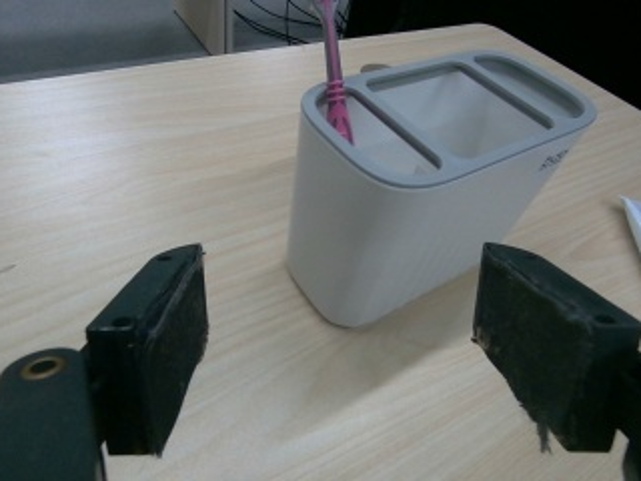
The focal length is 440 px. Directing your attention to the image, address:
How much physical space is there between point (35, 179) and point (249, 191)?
14.5 cm

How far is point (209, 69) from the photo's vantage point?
1.385ft

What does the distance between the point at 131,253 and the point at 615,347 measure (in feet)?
0.818

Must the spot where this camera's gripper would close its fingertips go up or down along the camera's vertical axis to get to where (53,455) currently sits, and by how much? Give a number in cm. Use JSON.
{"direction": "down", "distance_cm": 1.6}

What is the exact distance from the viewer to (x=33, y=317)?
221 millimetres

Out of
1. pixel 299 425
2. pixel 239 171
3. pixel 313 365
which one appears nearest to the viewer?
pixel 299 425

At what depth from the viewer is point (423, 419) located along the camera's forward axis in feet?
0.722

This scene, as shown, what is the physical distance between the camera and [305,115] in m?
0.188

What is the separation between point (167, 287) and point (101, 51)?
202.8 centimetres

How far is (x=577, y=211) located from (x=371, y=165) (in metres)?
0.266

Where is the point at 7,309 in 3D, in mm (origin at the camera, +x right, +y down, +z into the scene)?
(-165, 36, 222)

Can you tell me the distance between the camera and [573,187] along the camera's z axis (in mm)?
379

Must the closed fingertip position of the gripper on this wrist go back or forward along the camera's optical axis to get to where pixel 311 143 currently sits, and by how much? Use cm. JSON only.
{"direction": "forward", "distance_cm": 7.6}

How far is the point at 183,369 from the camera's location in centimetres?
8.1

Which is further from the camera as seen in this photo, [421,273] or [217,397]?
[421,273]

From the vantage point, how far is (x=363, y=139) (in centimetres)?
21.6

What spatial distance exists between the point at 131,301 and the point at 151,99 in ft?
1.144

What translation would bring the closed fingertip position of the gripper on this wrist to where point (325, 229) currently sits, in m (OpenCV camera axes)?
(-0.004, -0.013, 0.094)

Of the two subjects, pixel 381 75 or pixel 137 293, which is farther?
pixel 381 75

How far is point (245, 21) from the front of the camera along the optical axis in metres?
1.996

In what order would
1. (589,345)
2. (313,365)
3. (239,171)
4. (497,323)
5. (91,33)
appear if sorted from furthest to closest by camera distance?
(91,33) > (239,171) > (313,365) > (497,323) > (589,345)

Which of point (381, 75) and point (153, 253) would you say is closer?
point (381, 75)

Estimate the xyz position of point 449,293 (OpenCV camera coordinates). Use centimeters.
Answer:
(8.2, 3.4, 27.8)

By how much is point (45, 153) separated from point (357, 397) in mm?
274

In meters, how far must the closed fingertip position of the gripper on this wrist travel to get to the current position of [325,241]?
0.099

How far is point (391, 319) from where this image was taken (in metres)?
0.257

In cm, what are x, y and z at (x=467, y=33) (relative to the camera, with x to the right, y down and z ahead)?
(19.7, -27.9, 58.7)
